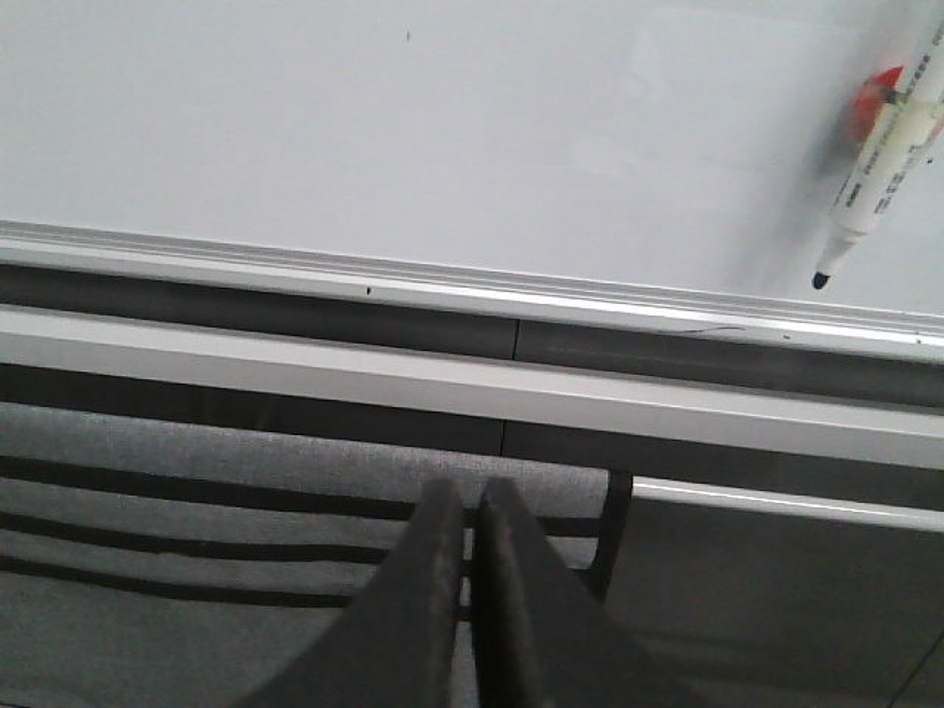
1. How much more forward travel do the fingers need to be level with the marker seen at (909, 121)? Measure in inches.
5.1 inches from the fingertips.
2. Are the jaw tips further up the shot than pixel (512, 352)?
No.
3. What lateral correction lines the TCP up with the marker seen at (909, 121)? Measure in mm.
Approximately 133 millimeters to the right.
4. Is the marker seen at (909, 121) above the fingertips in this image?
Yes.
